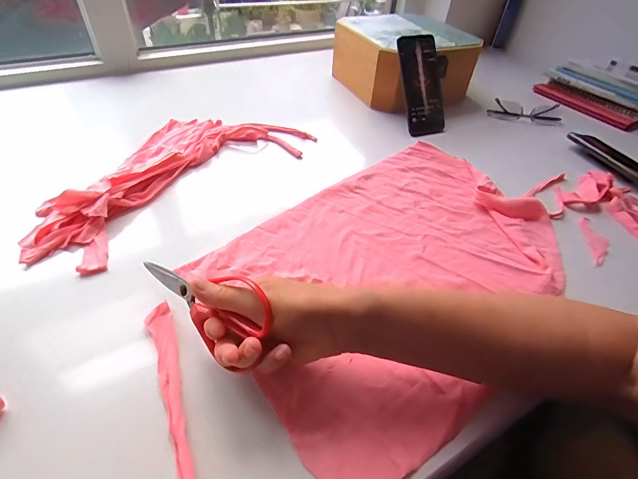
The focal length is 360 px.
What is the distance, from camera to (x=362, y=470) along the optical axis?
10.36 inches

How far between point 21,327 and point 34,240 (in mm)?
928

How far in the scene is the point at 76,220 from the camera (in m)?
0.411

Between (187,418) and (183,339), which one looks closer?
(187,418)

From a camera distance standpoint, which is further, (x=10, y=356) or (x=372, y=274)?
(x=10, y=356)

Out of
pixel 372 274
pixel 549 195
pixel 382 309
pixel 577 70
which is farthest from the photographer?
pixel 577 70

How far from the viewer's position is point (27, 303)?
3.489ft

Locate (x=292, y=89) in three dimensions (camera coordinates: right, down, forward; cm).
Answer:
(-6.4, -36.1, 86.0)

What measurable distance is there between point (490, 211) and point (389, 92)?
0.984 ft

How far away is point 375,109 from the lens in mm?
696

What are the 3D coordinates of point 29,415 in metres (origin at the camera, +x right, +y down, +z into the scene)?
(-0.873, 0.532, 1.080)

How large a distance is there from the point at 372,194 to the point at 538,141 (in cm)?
40.0

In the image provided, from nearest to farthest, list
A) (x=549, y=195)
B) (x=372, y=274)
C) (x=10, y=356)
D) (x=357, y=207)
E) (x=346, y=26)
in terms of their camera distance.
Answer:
(x=372, y=274) < (x=357, y=207) < (x=549, y=195) < (x=346, y=26) < (x=10, y=356)

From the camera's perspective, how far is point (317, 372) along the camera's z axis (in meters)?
0.311

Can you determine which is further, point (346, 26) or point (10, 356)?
point (10, 356)

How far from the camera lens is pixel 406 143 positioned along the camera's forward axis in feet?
2.138

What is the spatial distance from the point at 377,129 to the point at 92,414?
4.110 ft

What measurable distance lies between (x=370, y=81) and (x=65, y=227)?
0.551 meters

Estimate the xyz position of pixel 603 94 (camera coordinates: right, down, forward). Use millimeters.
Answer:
(614, -314, 773)

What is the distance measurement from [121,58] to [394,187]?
0.639 m

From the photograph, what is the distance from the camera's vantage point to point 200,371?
305 millimetres

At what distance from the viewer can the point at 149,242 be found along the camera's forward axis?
1140mm

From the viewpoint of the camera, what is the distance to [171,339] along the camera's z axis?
0.324 m
